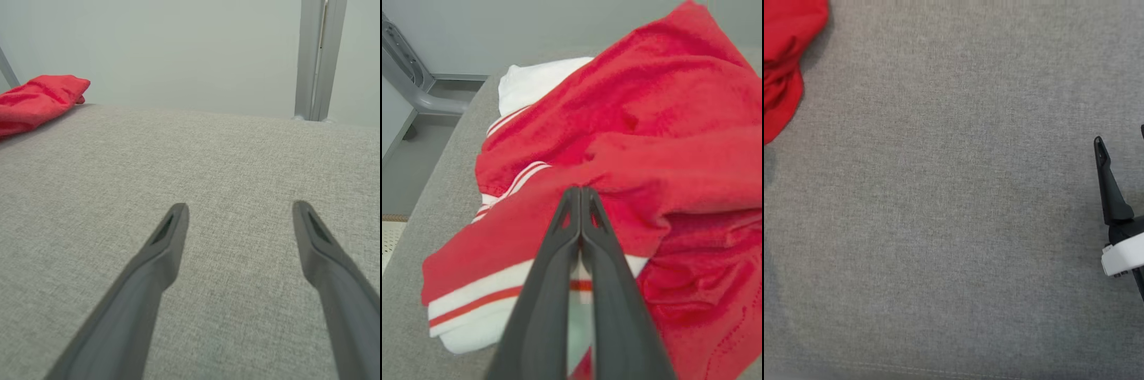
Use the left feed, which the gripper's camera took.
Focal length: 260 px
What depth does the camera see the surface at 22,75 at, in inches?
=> The depth is 38 in.
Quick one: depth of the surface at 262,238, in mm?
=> Around 157 mm.
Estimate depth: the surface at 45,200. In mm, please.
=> Looks like 231 mm.
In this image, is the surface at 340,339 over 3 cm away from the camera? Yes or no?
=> Yes.
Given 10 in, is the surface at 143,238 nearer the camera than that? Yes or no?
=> Yes.
